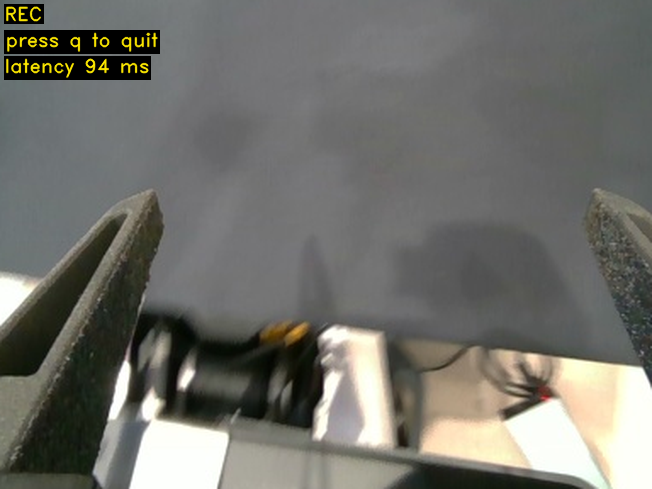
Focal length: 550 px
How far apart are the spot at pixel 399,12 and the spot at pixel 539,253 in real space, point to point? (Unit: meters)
0.126m.
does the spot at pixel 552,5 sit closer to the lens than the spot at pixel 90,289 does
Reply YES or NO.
NO.
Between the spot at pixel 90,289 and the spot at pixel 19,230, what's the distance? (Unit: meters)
0.242m.
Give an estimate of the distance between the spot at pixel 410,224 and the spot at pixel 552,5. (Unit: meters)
0.114m.
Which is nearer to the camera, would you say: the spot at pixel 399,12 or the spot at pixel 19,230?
The spot at pixel 399,12.
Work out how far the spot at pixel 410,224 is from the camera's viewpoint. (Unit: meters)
0.255m.
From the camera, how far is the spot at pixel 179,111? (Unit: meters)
0.276m.
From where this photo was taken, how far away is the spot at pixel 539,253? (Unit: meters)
0.243m.
